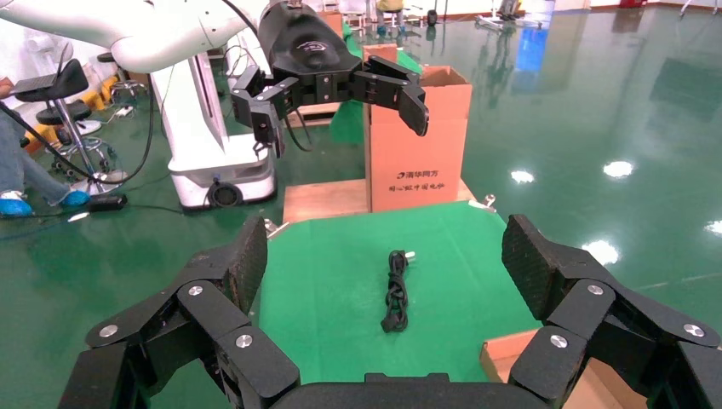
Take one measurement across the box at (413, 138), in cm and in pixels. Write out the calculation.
Physical span ~ 43.3 cm
Endpoints: (365, 140), (465, 136)
Span in the image = sqrt((465 - 365)**2 + (140 - 136)**2) = 100 px
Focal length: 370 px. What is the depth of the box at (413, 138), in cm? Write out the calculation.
Depth = focal length * physical span / span in the image = 370 * 43.3 / 100 = 160.2 cm
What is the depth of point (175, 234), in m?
2.159
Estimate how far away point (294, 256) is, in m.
0.868
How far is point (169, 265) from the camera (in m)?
1.957
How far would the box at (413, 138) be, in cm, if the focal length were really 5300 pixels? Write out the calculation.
Depth = focal length * physical span / span in the image = 5300 * 43.3 / 100 = 2294.9 cm
